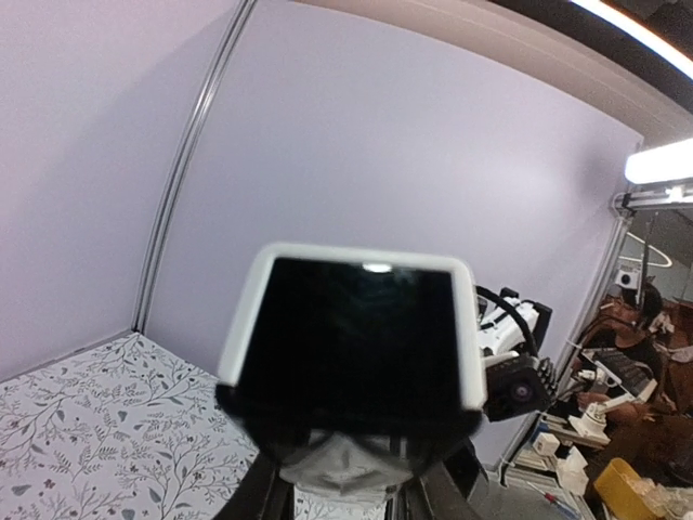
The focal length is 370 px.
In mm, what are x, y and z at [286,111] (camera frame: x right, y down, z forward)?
(-132, -331, 797)

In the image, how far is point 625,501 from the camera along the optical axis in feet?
2.614

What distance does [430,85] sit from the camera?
748 mm

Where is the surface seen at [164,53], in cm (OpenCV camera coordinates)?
(-36.7, -41.1, 61.6)

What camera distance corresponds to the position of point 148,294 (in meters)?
0.878

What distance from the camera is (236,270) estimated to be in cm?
84.5

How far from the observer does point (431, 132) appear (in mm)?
758

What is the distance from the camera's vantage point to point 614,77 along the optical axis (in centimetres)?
158.2

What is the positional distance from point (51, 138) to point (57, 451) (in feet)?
1.615

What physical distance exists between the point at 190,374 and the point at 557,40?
2330 mm

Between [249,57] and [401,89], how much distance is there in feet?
1.239

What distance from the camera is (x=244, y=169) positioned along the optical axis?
2.700 feet

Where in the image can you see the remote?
(357, 336)

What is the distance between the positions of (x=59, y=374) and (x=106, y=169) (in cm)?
41.3

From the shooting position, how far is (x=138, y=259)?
81.5 centimetres

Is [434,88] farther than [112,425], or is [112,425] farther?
[434,88]

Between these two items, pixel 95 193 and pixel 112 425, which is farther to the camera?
pixel 95 193

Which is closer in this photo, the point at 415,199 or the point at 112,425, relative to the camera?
the point at 112,425
